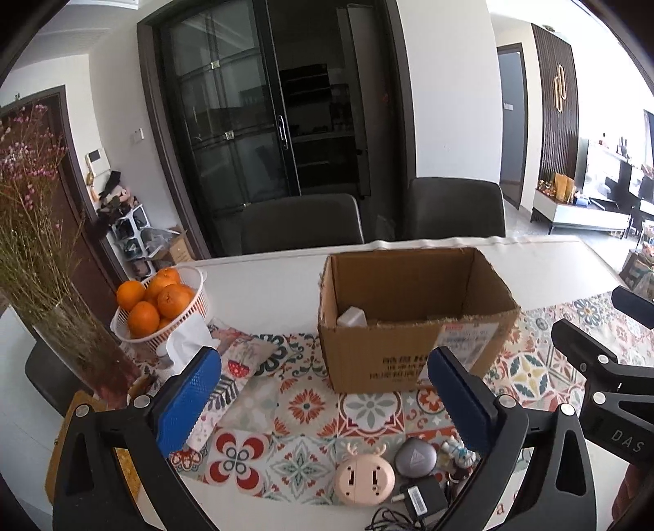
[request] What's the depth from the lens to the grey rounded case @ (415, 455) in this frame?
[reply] 23.3 cm.
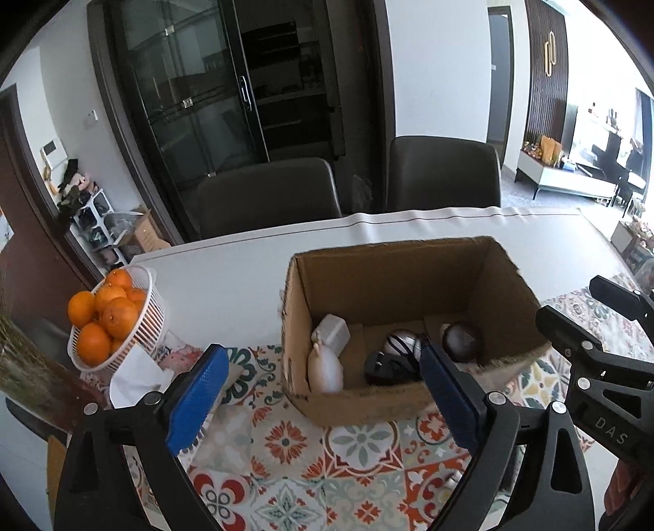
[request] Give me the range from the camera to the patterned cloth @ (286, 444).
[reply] 26.1 cm.
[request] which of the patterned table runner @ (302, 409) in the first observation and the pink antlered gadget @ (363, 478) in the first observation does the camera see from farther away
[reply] The patterned table runner.
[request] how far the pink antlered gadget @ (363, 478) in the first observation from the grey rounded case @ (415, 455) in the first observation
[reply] 6.9 cm.
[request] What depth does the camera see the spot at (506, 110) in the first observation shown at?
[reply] 233.6 cm.
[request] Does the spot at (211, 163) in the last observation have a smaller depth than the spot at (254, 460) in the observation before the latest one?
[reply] No.
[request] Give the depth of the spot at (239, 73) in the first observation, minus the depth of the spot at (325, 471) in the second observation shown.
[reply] 82.1 cm.
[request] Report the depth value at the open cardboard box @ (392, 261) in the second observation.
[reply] 26.7 cm.
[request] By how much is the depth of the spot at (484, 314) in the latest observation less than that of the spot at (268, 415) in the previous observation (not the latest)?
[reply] 5.6 cm.
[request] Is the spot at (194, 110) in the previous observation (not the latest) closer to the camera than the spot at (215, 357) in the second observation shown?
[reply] No.
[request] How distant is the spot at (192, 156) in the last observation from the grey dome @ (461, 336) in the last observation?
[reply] 158.9 cm.
